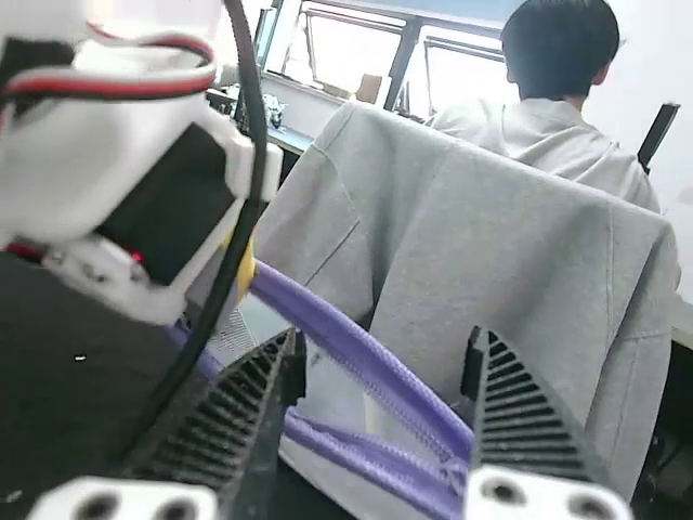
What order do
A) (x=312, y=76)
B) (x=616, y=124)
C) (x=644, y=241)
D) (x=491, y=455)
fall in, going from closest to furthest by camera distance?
(x=491, y=455) → (x=644, y=241) → (x=616, y=124) → (x=312, y=76)

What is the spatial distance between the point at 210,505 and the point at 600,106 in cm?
226.3

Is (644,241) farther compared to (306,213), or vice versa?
(306,213)

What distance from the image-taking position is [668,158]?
5.752 feet

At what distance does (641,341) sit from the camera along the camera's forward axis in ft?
1.745

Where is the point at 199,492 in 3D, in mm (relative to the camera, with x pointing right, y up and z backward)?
(-21, -36, -74)

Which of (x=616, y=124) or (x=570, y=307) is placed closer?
(x=570, y=307)

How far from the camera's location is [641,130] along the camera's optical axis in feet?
6.195

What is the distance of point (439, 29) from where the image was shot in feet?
7.723

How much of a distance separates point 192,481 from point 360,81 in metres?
2.631

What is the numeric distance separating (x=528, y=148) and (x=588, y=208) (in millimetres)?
163

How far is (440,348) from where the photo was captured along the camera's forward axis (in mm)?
603

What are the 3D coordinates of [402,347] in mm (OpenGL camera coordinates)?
(79, -117, -623)

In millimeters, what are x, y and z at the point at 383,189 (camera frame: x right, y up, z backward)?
(61, 91, -682)

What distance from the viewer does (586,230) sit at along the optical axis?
0.537 metres

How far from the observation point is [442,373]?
60.2cm

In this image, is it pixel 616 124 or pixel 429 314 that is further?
pixel 616 124

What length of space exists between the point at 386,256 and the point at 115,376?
413 millimetres

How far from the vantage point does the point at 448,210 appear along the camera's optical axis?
60.7 centimetres

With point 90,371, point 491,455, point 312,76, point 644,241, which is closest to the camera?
point 491,455

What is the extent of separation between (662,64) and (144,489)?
90.04 inches

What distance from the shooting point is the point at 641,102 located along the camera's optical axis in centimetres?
188.9

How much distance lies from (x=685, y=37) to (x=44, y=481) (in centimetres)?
228.3
